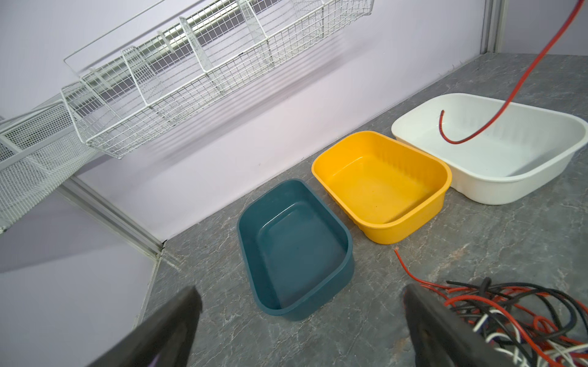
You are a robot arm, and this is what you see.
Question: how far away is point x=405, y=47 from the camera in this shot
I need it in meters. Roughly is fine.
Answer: 0.59

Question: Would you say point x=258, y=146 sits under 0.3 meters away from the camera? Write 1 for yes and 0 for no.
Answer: 0

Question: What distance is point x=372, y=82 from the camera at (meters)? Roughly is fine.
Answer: 0.61

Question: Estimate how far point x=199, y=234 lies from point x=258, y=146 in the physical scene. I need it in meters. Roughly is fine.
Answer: 0.28

